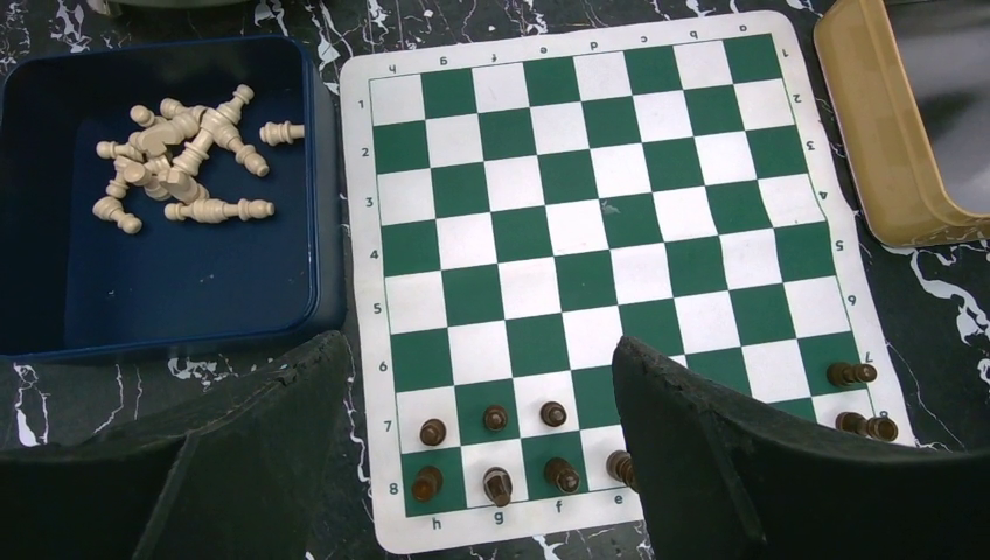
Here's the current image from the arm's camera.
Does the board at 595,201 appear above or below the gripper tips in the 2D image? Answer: Above.
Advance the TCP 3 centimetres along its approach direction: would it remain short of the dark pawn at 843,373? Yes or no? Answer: Yes.
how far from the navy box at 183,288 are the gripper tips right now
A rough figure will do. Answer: ~27 centimetres.
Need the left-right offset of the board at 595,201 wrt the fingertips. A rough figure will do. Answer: Right by 8 centimetres.
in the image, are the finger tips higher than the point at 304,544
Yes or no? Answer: Yes.
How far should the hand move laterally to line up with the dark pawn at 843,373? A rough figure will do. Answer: Right by 22 centimetres.
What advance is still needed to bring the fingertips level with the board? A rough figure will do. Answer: ~18 centimetres.
